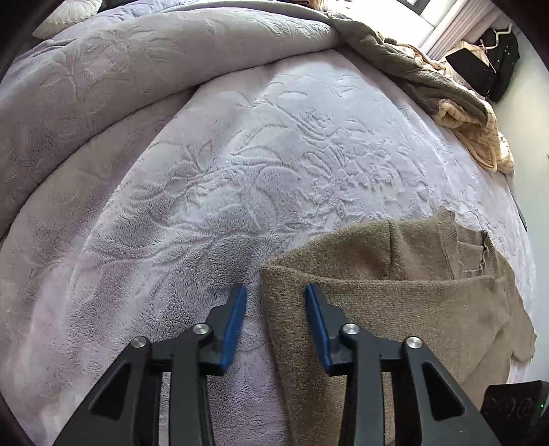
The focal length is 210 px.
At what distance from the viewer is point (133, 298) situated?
100 mm

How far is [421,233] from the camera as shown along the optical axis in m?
0.160

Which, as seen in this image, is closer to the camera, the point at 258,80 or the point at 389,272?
the point at 389,272

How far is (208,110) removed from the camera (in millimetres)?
158

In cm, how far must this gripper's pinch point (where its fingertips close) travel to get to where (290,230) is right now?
4.0

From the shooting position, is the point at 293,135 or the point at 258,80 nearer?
the point at 293,135

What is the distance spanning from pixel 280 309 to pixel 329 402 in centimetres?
6.7

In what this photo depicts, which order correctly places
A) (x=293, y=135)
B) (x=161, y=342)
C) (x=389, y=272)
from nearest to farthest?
(x=161, y=342) → (x=389, y=272) → (x=293, y=135)

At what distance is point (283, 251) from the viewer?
0.133 meters

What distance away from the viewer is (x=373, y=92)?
252 mm

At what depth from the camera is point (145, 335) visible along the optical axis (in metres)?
0.095

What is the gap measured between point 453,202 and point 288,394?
0.956ft

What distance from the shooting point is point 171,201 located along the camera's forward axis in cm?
12.4

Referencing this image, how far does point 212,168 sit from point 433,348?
0.232 metres

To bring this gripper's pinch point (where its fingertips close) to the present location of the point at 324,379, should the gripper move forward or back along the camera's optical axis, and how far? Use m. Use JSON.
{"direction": "back", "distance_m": 0.033}

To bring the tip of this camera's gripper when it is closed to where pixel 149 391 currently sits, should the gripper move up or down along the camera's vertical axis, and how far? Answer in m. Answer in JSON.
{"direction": "down", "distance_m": 0.021}

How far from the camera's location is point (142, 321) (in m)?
0.097

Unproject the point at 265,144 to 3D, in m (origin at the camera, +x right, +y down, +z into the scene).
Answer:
(-0.008, -0.070, 0.155)

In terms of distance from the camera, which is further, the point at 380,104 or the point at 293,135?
the point at 380,104

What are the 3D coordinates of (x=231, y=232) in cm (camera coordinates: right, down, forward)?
(-2.7, -0.1, 12.8)

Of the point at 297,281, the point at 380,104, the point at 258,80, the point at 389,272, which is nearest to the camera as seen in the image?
the point at 297,281

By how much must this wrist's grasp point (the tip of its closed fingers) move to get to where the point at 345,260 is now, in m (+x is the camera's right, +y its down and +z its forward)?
(0.047, -0.017, 0.006)

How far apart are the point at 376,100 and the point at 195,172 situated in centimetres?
27.8

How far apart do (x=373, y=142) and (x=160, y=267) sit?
0.739 feet

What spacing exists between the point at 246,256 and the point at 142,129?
0.143 meters

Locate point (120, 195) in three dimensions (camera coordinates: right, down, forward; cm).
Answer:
(-10.6, -2.6, 11.5)

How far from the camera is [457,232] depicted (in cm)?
18.9
